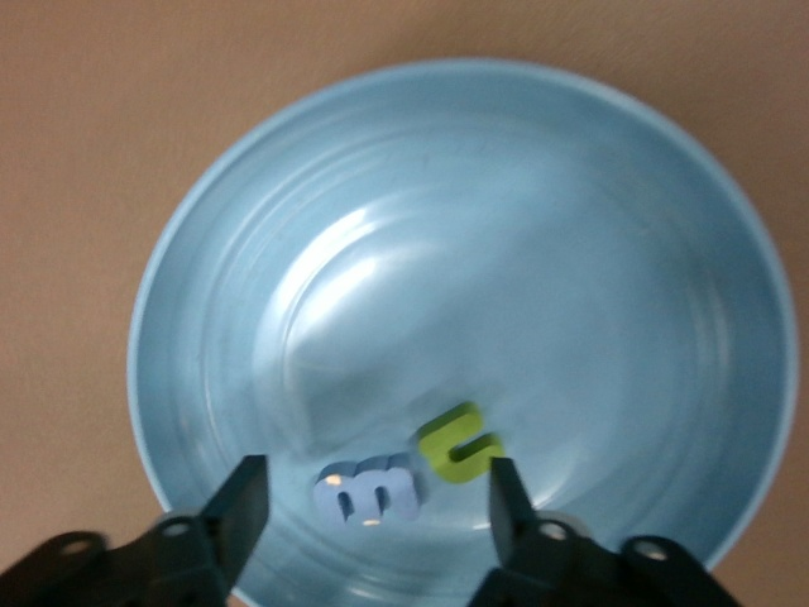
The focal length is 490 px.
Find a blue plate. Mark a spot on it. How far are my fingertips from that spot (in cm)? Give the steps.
Where the fingertips would meet: pixel (377, 494), depth ≈ 16.4 cm
Blue plate: pixel (439, 234), depth ≈ 15.6 cm
Forward = object depth − fingertip depth = 15.6 − 16.4 = -0.8 cm
Right of the fingertips ≈ 2.0 cm
Down from the fingertips ≈ -8.6 cm
Distance = √(forward² + right² + down²) = √((-0.8)² + 2.0² + (-8.6)²) = 8.9 cm
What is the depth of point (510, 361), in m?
0.166
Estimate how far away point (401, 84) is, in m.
0.125
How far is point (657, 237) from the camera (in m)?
0.148
